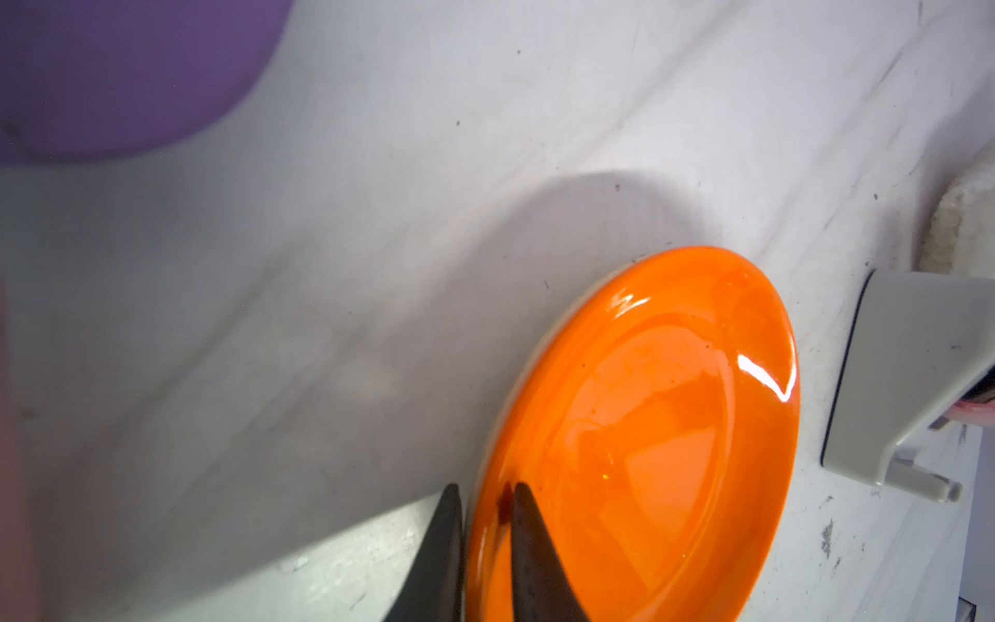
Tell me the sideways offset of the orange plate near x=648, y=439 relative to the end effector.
Right by 0.06 m.
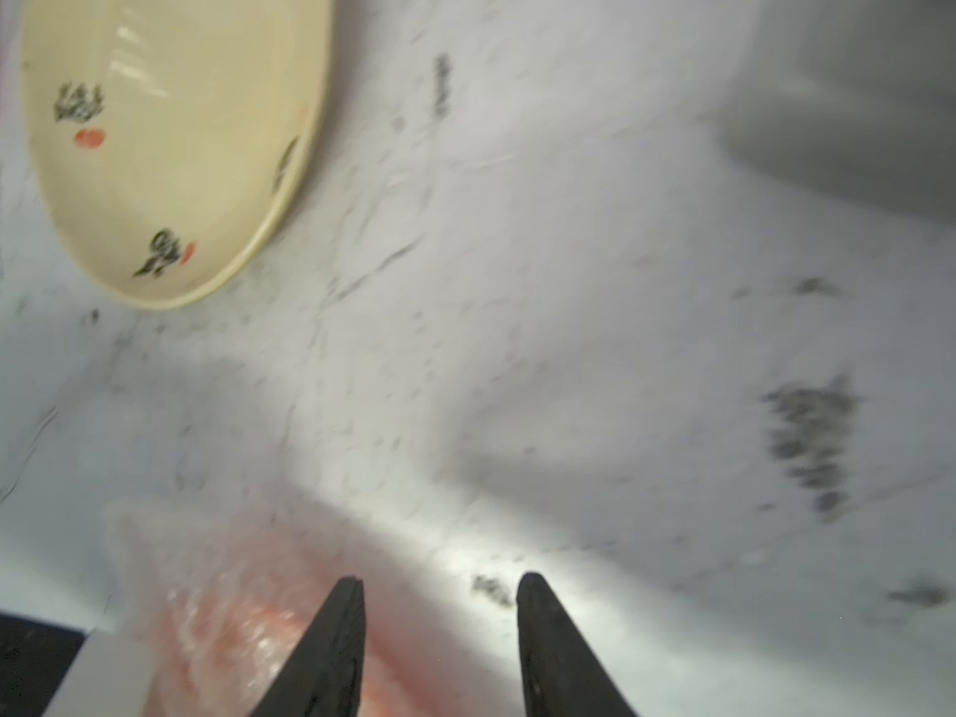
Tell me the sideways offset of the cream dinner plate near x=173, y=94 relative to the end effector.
Left by 0.10 m.
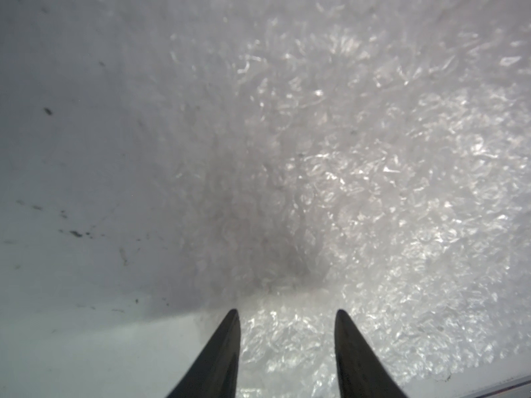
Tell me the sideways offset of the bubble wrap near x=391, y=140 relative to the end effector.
Right by 0.04 m.
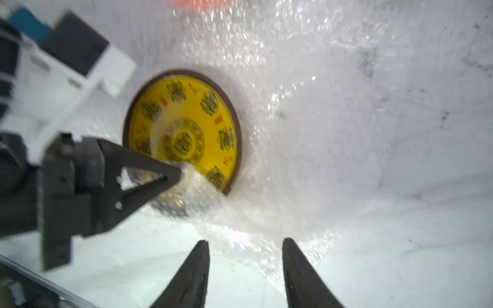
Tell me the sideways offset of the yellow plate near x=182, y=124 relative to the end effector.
Left by 0.07 m.
